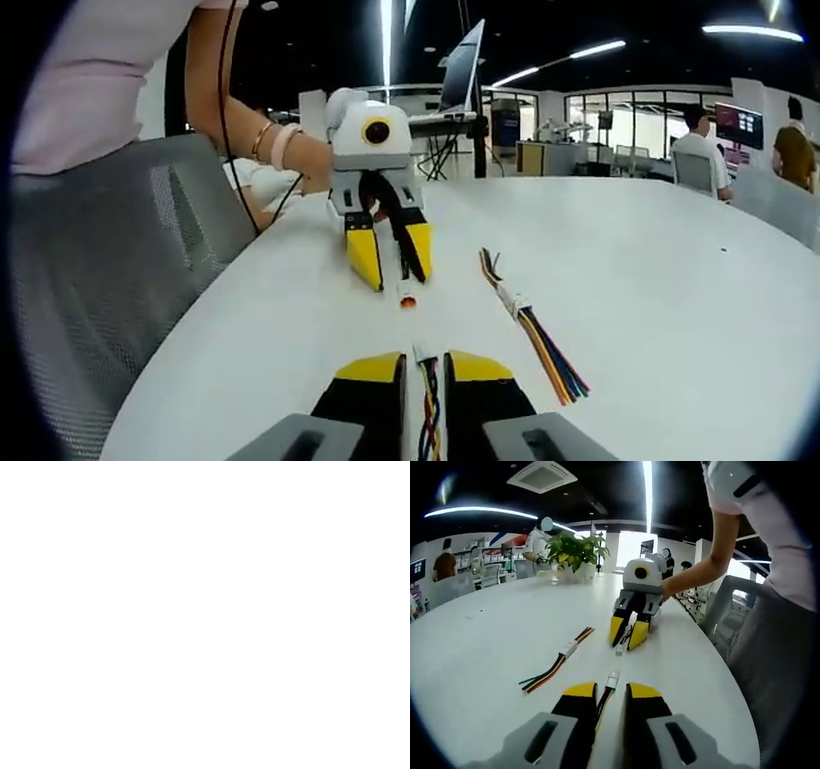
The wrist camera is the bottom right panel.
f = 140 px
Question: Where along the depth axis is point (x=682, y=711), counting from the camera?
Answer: Roughly 99 millimetres from the viewpoint.

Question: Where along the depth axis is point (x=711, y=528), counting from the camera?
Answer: Roughly 2663 millimetres from the viewpoint.

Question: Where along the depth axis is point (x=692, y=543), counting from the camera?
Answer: Roughly 4148 millimetres from the viewpoint.

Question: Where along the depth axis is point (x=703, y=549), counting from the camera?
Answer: Roughly 3477 millimetres from the viewpoint.

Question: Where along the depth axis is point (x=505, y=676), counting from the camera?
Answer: Roughly 108 millimetres from the viewpoint.

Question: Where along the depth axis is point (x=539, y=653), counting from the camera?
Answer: Roughly 161 millimetres from the viewpoint.

